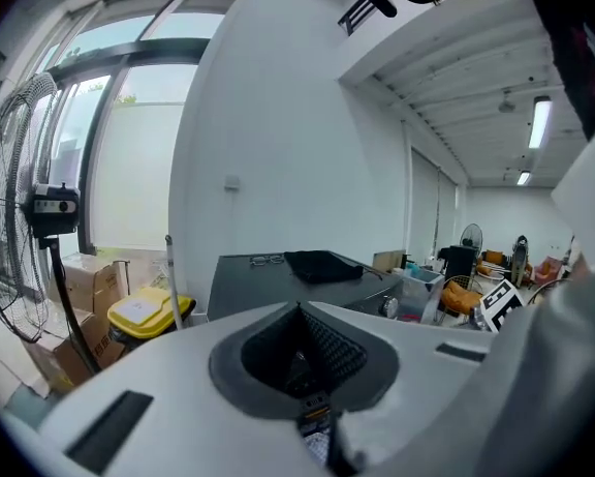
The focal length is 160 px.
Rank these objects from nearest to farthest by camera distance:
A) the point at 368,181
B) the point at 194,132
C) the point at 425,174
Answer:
1. the point at 194,132
2. the point at 368,181
3. the point at 425,174

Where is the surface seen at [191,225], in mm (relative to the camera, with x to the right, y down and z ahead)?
(-615, -71, 797)

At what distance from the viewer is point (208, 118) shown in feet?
2.33

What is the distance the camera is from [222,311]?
290 mm

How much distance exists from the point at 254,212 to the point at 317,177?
52.7 centimetres

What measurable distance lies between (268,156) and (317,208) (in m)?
0.50

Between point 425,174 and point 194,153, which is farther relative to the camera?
point 425,174

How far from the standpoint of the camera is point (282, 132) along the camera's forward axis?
920mm

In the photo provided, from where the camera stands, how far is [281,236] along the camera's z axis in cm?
104.2

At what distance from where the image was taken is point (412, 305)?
1.26 metres

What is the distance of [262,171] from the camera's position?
3.015 feet

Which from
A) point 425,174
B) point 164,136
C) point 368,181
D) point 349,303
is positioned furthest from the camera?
point 425,174

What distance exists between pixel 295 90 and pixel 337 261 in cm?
125.0

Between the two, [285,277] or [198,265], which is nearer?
[285,277]

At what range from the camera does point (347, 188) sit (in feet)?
3.99

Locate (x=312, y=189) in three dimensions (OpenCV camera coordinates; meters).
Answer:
(0.109, -0.350, 1.082)

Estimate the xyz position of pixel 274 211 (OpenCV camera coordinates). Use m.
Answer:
(-0.152, -0.175, 0.994)

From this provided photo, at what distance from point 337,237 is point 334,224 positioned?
11.7 cm

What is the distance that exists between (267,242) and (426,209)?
9.297 feet

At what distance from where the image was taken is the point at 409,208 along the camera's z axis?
5.459 feet

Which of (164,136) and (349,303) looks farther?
(164,136)

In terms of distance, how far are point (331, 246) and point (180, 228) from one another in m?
1.06

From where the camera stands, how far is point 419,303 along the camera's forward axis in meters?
1.20
